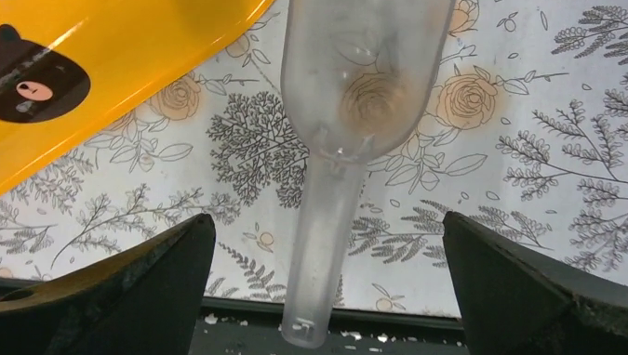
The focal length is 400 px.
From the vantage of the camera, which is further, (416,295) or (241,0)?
(416,295)

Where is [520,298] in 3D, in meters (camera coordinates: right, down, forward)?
(0.046, 0.027, 0.088)

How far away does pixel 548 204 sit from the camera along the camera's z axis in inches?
7.51

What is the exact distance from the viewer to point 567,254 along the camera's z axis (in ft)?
0.637

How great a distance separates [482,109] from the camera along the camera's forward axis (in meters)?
0.187

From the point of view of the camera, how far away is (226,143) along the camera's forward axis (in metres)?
0.213

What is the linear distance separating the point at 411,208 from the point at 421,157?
2.7 cm

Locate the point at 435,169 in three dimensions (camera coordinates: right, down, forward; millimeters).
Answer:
(60, -4, 197)

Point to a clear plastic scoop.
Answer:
(365, 49)

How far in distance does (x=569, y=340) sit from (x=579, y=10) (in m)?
0.160

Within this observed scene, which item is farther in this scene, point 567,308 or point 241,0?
point 241,0

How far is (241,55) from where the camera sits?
0.661 ft

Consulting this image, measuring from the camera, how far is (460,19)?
180 millimetres

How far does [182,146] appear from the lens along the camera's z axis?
218mm

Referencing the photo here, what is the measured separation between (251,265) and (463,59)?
154 mm

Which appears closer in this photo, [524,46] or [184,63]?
[524,46]

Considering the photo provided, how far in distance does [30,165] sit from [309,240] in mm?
162

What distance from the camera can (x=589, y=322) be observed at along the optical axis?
0.064 m
